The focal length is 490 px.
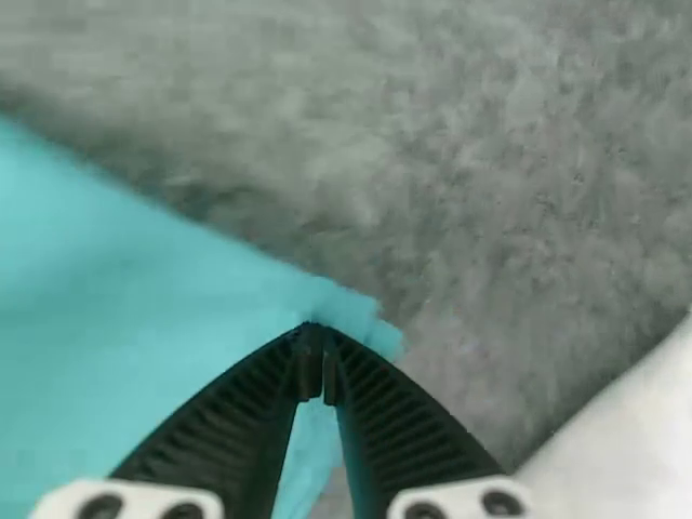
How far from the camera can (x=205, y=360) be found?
0.15 meters

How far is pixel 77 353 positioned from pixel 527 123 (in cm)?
14.5

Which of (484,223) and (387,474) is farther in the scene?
(484,223)

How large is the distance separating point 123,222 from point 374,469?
9.6 centimetres

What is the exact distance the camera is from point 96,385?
148 millimetres

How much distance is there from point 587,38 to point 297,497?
0.534 feet

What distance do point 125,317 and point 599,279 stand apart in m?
0.14

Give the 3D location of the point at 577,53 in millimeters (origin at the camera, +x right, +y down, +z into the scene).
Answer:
(63, -54, 131)

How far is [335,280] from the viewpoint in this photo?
5.93 inches

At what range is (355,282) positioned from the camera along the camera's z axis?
5.99 inches

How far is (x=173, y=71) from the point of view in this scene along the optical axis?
133 mm

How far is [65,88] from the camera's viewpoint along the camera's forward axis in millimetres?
135

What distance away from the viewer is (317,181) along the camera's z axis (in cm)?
14.2

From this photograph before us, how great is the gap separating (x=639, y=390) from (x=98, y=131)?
0.18m

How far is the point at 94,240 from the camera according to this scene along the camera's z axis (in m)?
0.14

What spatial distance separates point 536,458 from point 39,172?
0.582 feet

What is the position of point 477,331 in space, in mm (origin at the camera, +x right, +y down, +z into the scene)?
(43, 24, 157)

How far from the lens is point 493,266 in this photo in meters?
0.15

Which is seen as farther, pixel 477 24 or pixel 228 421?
pixel 477 24

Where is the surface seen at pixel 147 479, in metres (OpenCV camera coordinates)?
(-0.030, 0.035, 0.078)
